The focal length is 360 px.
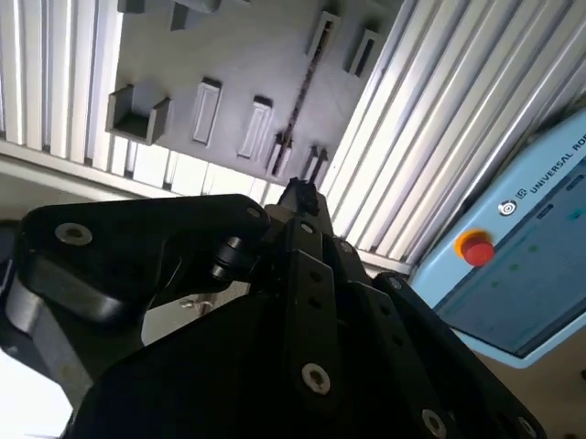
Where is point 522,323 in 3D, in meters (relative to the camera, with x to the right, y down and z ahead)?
(0.282, 0.128, 0.440)

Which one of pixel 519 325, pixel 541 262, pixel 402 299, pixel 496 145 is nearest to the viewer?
pixel 402 299

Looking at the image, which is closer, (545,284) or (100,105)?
(100,105)

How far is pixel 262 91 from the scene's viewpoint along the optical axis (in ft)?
1.05

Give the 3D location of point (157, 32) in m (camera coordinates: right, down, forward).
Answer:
(-0.111, -0.154, 0.297)

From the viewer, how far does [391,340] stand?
0.08m

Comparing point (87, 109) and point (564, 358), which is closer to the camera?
point (87, 109)

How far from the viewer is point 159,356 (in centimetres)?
6.2

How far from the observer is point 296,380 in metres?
0.06

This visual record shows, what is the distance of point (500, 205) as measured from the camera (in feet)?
1.15

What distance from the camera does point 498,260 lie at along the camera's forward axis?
391 millimetres

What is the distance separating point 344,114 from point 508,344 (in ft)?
1.21

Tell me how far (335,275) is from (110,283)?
65 millimetres

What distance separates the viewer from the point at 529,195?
1.134ft

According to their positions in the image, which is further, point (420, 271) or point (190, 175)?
point (420, 271)

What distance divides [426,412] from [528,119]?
365mm

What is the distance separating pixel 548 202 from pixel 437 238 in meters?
0.11

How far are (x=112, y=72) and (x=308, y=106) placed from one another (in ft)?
0.58

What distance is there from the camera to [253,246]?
108mm

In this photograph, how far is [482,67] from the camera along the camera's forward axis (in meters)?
0.32

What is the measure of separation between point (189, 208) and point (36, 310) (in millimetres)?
42

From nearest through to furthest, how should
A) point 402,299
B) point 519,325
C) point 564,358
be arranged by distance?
point 402,299 → point 519,325 → point 564,358

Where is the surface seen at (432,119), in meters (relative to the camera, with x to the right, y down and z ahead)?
(0.133, -0.094, 0.341)
